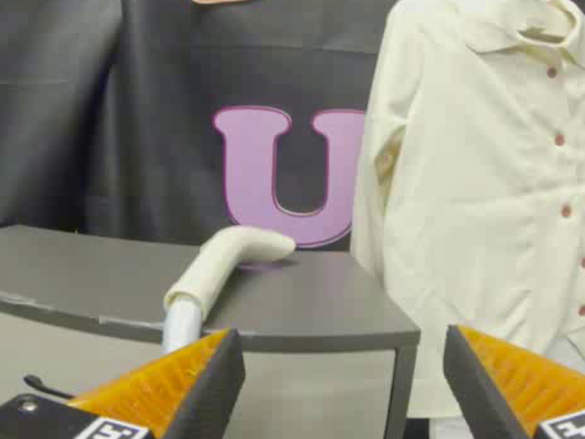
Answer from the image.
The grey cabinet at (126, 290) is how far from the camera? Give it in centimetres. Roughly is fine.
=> 33 cm
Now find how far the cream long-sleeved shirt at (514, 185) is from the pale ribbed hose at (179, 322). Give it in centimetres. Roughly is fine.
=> 37 cm
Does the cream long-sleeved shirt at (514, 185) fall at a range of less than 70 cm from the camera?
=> yep
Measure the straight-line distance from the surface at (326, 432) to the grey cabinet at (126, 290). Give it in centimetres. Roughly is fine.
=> 21 cm
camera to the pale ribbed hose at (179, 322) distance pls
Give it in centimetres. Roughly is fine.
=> 25 cm
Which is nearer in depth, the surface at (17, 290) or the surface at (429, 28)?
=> the surface at (17, 290)
